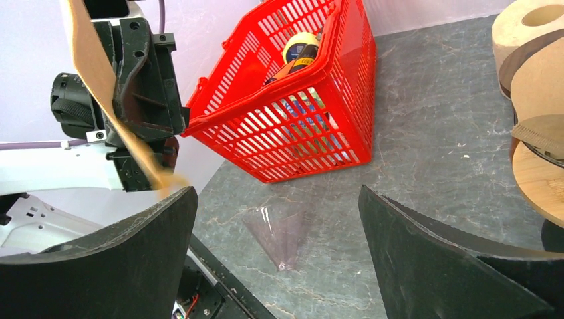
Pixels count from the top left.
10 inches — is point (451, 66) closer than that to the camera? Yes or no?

No

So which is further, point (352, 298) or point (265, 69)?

point (265, 69)

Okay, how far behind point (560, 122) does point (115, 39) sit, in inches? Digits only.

2.7

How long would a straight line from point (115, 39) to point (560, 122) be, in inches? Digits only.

12.1

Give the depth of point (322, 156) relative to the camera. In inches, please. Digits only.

20.3

